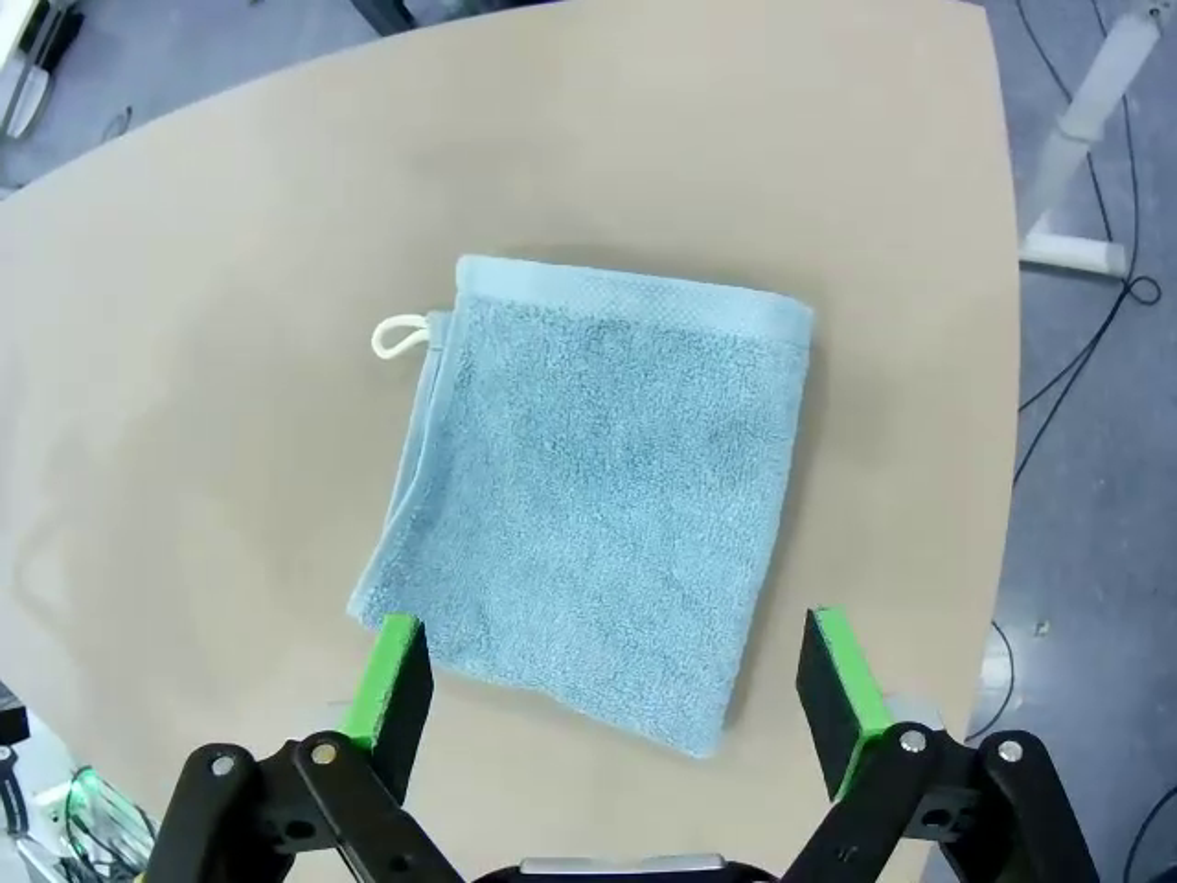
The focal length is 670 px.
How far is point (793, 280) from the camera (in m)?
0.279
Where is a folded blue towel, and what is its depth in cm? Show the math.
Position in the image: (600, 497)
Edge pixels: (528, 689), (649, 276)
Size in the image = √((649 - 528)² + (689 - 276)²) = 430 px
True size ≈ 18.0 cm
Distance = focal length · true size / size in the image = 670 · 18.0 / 430 = 28.0 cm
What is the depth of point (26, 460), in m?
0.500
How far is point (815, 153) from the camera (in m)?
0.278
